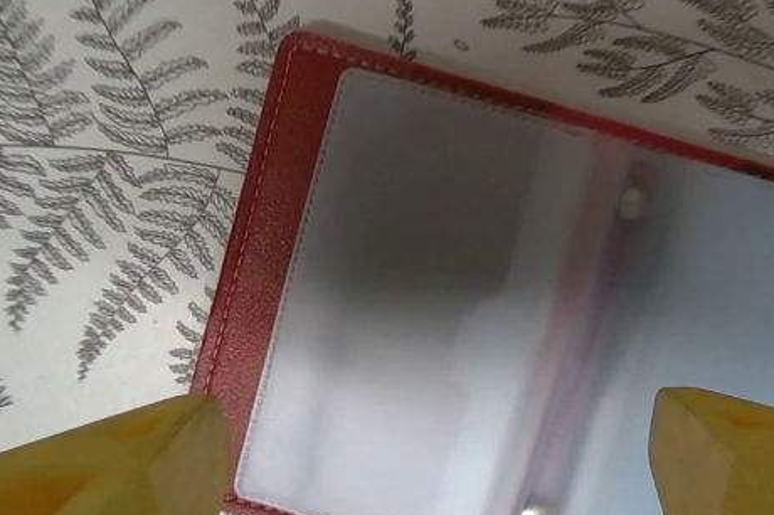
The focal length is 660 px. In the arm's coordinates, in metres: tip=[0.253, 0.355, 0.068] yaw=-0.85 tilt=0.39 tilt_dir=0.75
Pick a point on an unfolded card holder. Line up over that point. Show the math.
Unfolded card holder: at (445, 307)
Going straight down, the gripper lands at: (440, 320)
Offset right in the picture ≈ 0.000 m
Offset up in the picture ≈ 0.004 m
Picture right, in the arm's axes = (cos(yaw), sin(yaw)) = (cos(-0.85), sin(-0.85)) = (0.660, -0.751)
Picture up, in the arm's axes = (-sin(yaw), cos(yaw)) = (0.751, 0.660)
Move = offset right * picture right + offset up * picture up = 0.000 * (0.660, -0.751) + 0.004 * (0.751, 0.660) = (0.003, 0.003) m
Target = tip + move = (0.253, 0.355) + (0.003, 0.003) = (0.256, 0.358) m
Length of the move = sqrt(0.003^2 + 0.003^2) = 0.004 m
Already lined up (within 0.02 m)? 0.004 < 0.02, so yes
